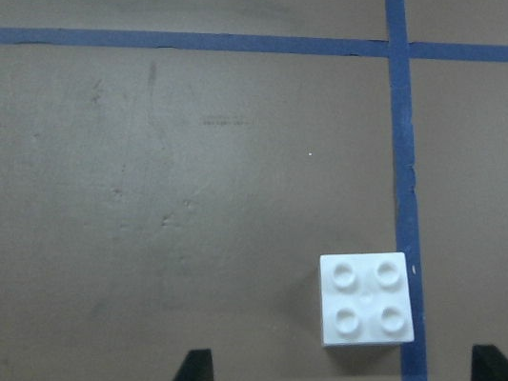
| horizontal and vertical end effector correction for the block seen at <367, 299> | 1.0 centimetres right, 2.3 centimetres up. |
